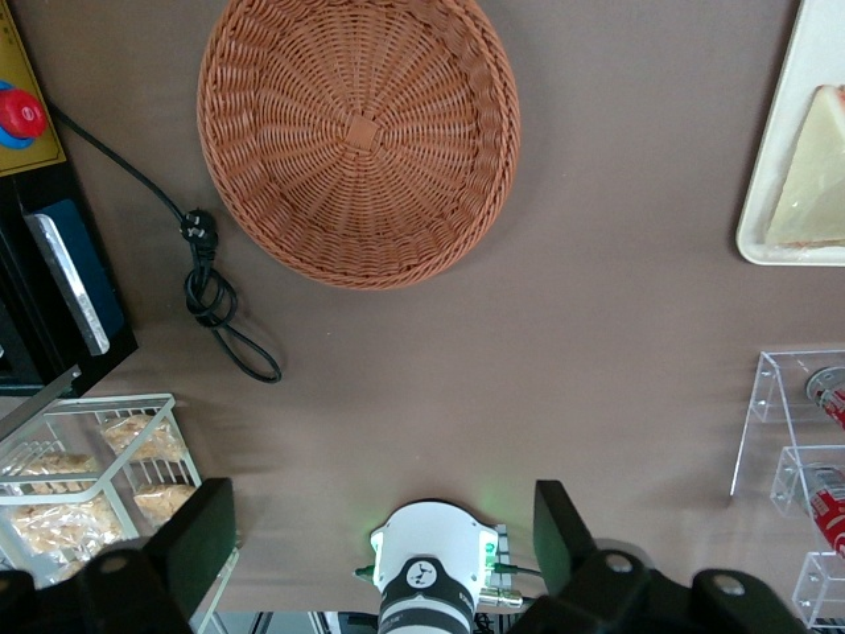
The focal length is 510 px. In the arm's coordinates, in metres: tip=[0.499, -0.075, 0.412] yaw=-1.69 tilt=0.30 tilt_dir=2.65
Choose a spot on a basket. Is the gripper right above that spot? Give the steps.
Basket: pixel (359, 119)
Where the gripper would land: (453, 209)
Gap right in the image ≈ -0.091 m
Gap up in the image ≈ 0.084 m
Image right, in the arm's axes = (cos(yaw), sin(yaw)) = (cos(-1.69), sin(-1.69)) = (-0.119, -0.993)
Image up, in the arm's axes = (-sin(yaw), cos(yaw)) = (0.993, -0.119)
Move = gap right × image right + gap up × image up = -0.091 × (-0.119, -0.993) + 0.084 × (0.993, -0.119) = (0.094, 0.080) m
Target = tip + move = (0.499, -0.075) + (0.094, 0.080) = (0.593, 0.005) m
Length of the move = √(0.094² + 0.080²) = 0.123 m
Lined up (within 0.02 m)? 0.123 ≥ 0.02, so no
